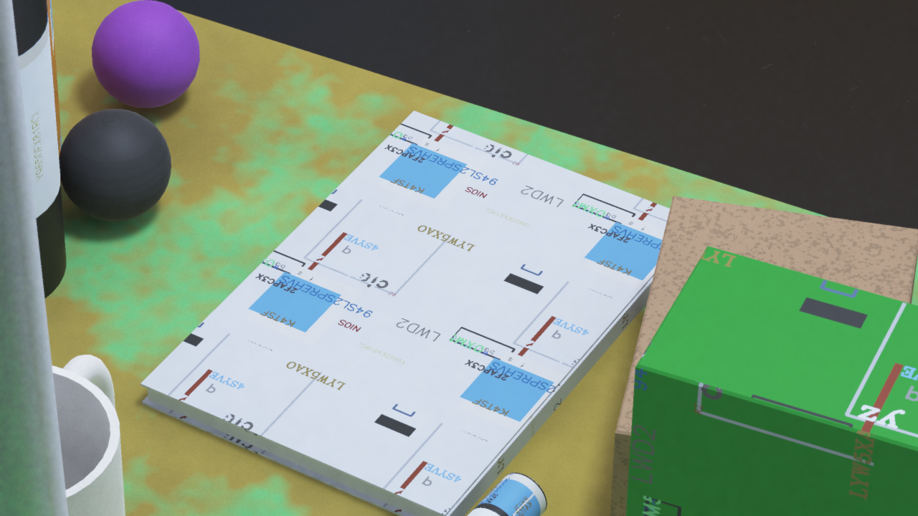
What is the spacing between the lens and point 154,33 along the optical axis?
4.538 feet

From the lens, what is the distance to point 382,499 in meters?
1.241

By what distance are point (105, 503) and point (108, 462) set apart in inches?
0.57

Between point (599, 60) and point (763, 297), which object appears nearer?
point (763, 297)

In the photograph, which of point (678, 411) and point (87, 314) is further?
point (87, 314)

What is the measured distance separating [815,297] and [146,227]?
377 millimetres

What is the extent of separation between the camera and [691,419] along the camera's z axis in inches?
40.71

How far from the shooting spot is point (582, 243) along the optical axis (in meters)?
1.336

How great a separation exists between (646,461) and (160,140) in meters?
0.351

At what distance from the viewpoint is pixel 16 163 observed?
2.390 ft

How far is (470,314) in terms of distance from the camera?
51.35 inches

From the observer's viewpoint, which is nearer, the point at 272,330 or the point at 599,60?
the point at 272,330

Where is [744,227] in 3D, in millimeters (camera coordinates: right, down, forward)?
(103, -11, 1277)

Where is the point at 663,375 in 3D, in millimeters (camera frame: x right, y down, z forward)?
(59, 34, 1028)

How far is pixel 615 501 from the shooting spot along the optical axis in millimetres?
1215

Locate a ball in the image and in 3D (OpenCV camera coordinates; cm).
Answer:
[115,165], at (-12.9, -3.5, 132.8)

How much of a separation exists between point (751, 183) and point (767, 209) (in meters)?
1.134

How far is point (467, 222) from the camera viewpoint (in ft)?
4.411
